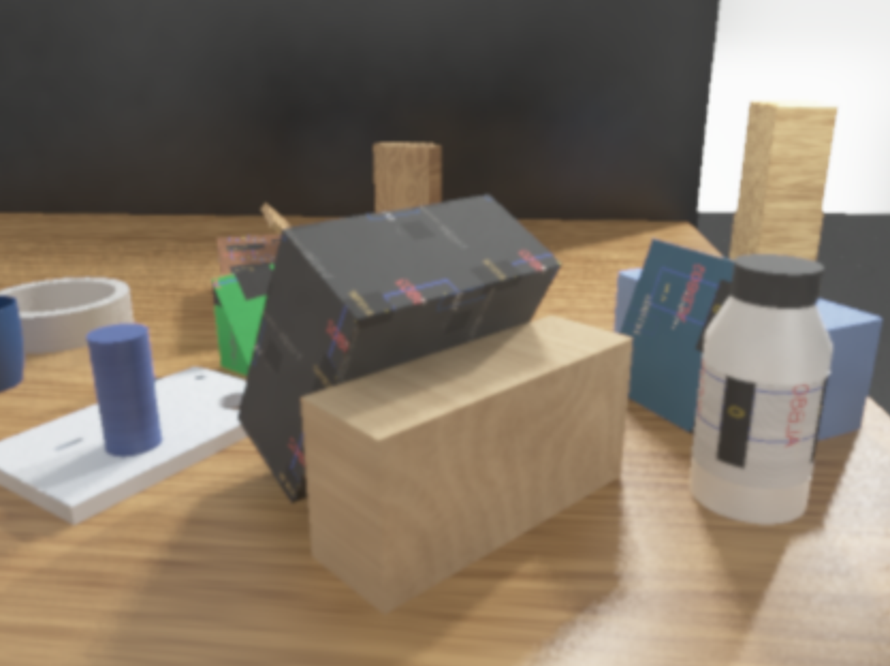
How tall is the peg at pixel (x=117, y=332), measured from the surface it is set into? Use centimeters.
5.2
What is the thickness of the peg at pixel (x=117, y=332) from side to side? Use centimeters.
2.4
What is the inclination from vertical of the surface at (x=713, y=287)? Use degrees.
19
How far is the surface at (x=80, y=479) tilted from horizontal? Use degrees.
0
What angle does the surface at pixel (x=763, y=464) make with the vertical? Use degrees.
0
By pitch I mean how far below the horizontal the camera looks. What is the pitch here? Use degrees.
19
